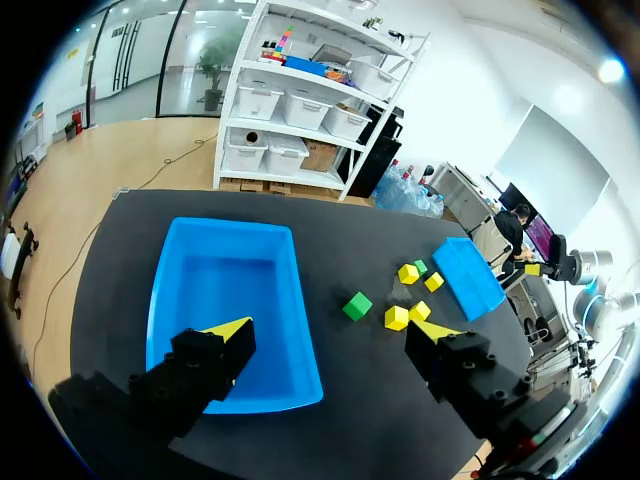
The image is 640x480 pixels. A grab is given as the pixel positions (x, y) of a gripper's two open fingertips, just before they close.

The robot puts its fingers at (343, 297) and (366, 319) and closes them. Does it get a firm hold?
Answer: Yes

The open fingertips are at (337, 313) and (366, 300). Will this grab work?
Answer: Yes

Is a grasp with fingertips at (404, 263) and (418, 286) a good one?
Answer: Yes

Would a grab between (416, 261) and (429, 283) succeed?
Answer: No

